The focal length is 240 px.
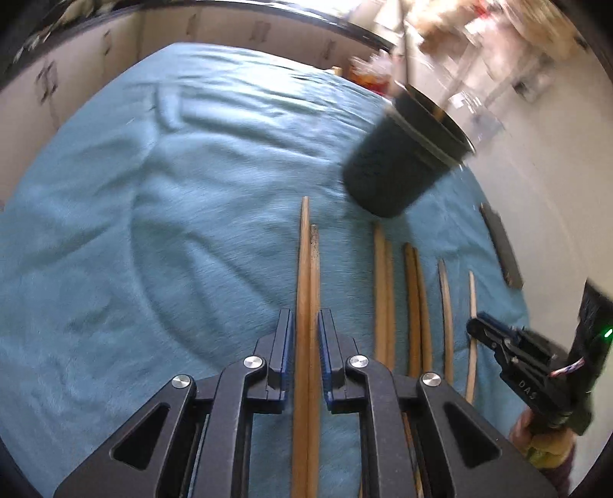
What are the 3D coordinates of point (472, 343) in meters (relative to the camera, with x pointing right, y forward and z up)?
(0.168, 0.181, -0.088)

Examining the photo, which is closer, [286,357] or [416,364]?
[286,357]

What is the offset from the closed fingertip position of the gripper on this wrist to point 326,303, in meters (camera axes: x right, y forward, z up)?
(0.014, 0.014, 0.004)

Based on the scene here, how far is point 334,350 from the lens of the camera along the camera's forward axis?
0.283 ft

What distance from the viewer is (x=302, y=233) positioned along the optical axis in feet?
0.528

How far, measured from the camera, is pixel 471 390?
15.3cm

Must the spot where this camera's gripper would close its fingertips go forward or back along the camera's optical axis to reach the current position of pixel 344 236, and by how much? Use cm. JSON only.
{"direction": "forward", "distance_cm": 4.6}

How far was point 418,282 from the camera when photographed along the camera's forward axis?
183 millimetres

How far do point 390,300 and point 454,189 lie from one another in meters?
0.283

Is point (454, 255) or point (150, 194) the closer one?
point (150, 194)

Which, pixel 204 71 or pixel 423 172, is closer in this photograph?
pixel 423 172

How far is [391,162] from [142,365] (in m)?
0.204

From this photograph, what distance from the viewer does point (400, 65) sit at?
83.7 centimetres

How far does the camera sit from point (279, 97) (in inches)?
9.70

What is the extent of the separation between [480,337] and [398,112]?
0.211m

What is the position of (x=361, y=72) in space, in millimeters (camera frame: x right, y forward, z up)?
(282, 887, 907)

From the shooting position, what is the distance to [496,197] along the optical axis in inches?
18.34

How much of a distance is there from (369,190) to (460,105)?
40.2cm

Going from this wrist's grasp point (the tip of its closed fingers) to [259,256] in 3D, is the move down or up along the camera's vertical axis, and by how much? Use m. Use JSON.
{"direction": "up", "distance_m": 0.034}

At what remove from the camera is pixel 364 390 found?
0.218ft

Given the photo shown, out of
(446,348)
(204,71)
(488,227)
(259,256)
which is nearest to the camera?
(259,256)

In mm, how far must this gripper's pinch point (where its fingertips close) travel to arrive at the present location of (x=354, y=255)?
65

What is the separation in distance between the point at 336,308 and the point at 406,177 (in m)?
0.110

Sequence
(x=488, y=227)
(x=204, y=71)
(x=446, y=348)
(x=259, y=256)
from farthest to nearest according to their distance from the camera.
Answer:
(x=488, y=227)
(x=204, y=71)
(x=446, y=348)
(x=259, y=256)

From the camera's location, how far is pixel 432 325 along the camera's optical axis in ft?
0.562

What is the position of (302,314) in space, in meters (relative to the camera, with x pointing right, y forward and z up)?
(-0.002, 0.132, -0.034)

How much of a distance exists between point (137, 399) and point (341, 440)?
114 millimetres
